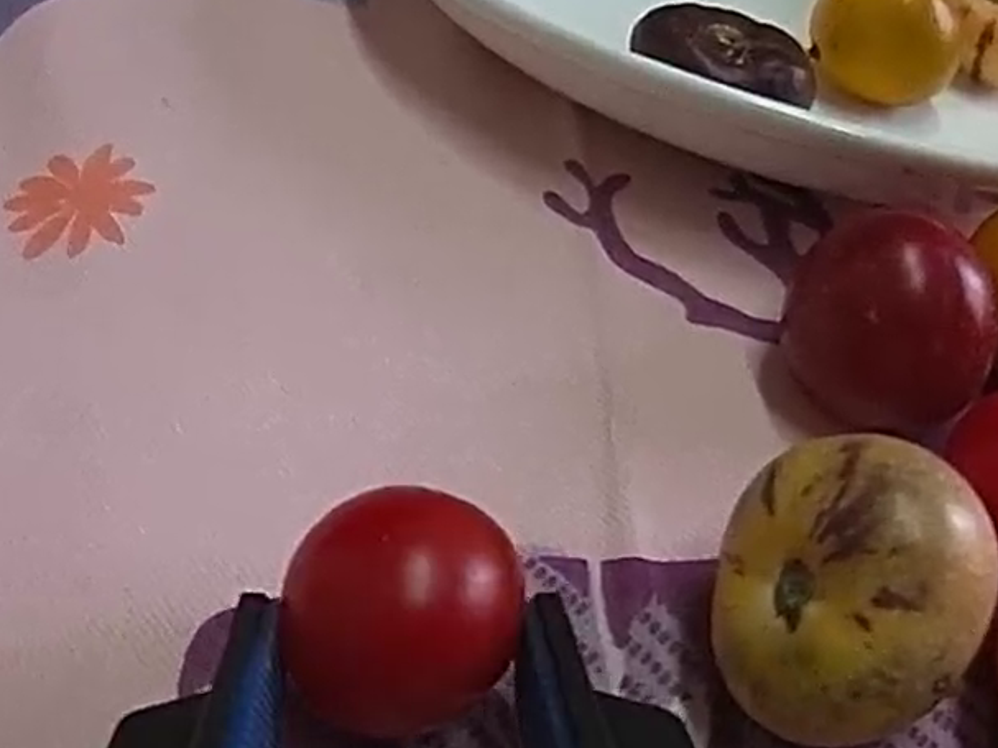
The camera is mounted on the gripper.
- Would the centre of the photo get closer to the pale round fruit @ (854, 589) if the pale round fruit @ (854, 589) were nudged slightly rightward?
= no
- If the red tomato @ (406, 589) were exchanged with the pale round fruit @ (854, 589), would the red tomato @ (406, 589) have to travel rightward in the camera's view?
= yes
